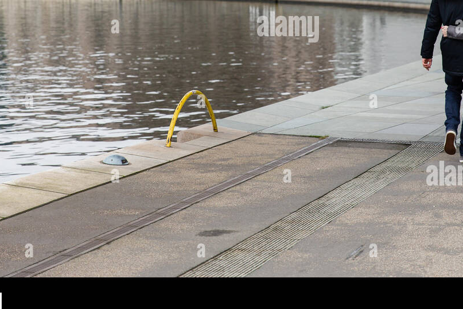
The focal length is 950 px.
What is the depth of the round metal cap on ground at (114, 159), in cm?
1003.9
